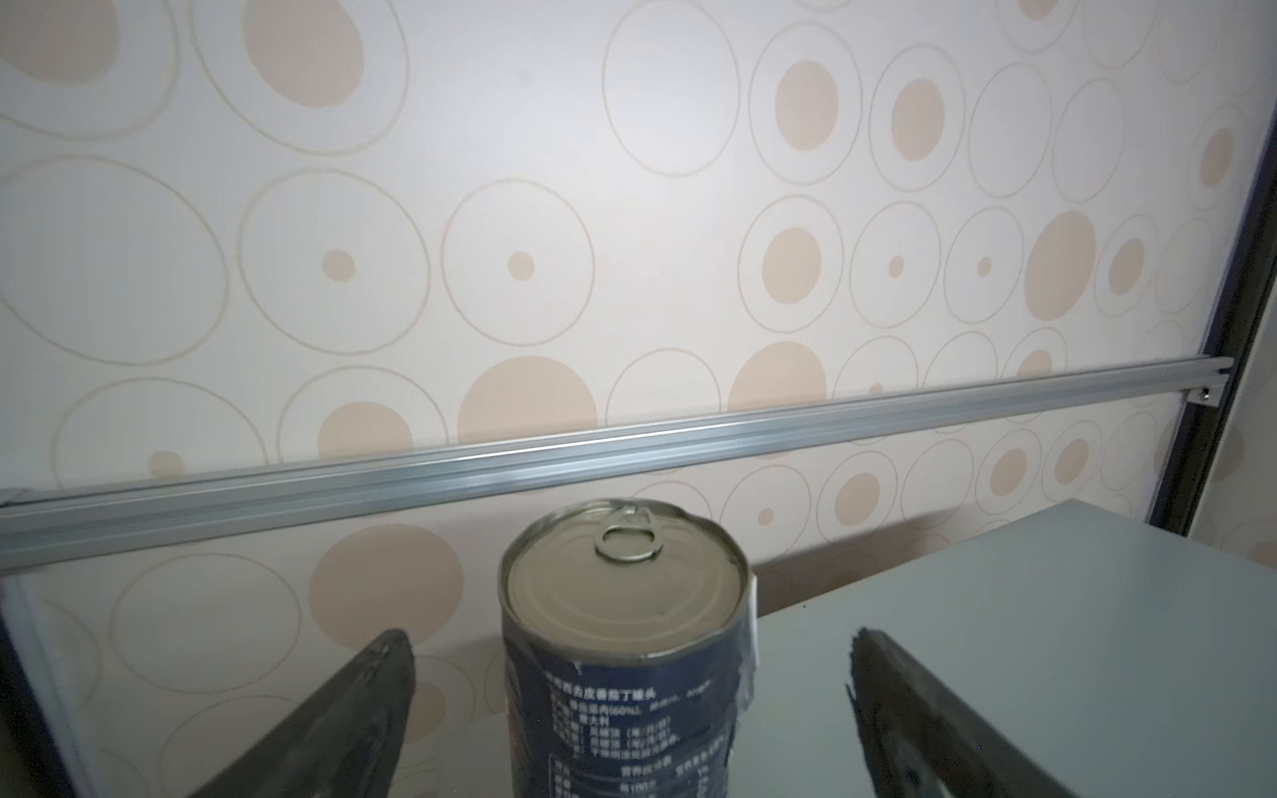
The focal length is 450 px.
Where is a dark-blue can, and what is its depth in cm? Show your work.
Position in the image: (627, 580)
Edge pixels: (505, 648), (752, 648)
Size in the image = 752 - 505 = 247 px
True size ≈ 6.6 cm
Distance from the camera = focal length · true size / size in the image = 450 · 6.6 / 247 = 12.0 cm
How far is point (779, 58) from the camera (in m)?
0.332
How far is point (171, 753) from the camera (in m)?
0.319
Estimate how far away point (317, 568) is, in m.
0.320
